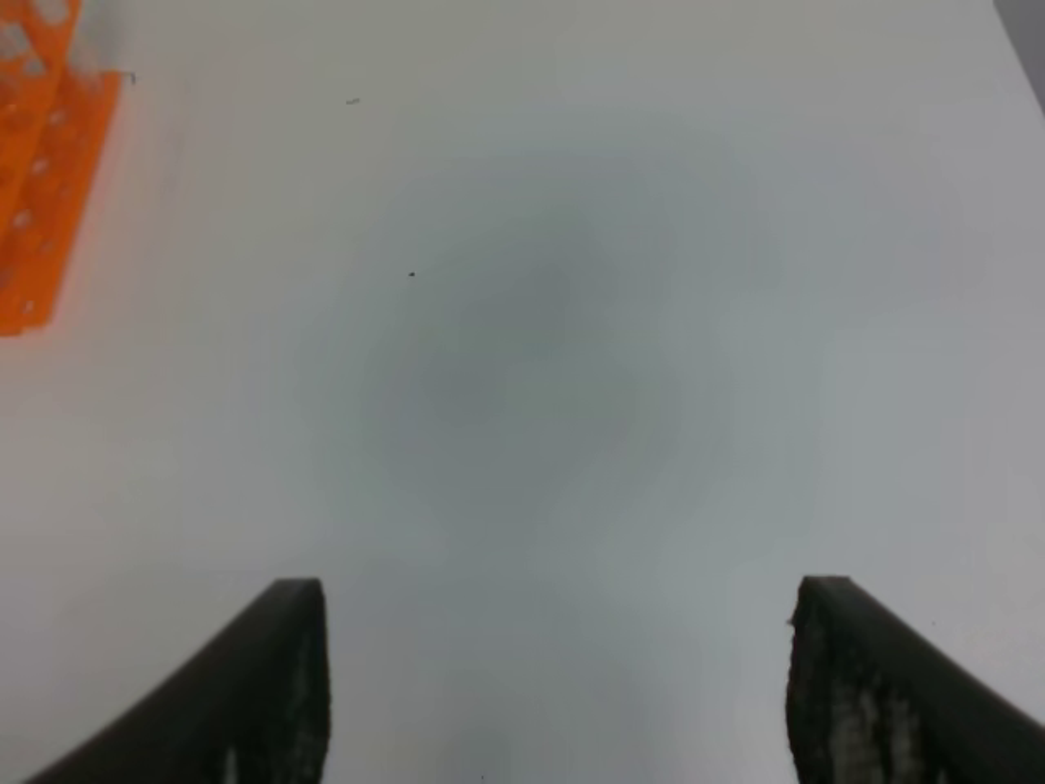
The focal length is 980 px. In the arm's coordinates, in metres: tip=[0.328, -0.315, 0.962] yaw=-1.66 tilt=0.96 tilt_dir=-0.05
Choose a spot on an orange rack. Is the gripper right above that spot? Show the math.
Orange rack: pixel (56, 106)
Going straight down, the gripper lands: below the picture
Gap right in the picture ≈ -0.232 m
Gap up in the picture ≈ 0.328 m
Picture right, in the arm's axes = (cos(yaw), sin(yaw)) = (cos(-1.66), sin(-1.66)) = (-0.089, -0.996)
Picture up, in the arm's axes = (-sin(yaw), cos(yaw)) = (0.996, -0.089)
Move = gap right × picture right + gap up × picture up = -0.232 × (-0.089, -0.996) + 0.328 × (0.996, -0.089) = (0.347, 0.202) m
Target = tip + move = (0.328, -0.315) + (0.347, 0.202) = (0.675, -0.113) m
Length of the move = √(0.347² + 0.202²) = 0.402 m
Lined up (within 0.02 m)? 0.402 ≥ 0.02, so no
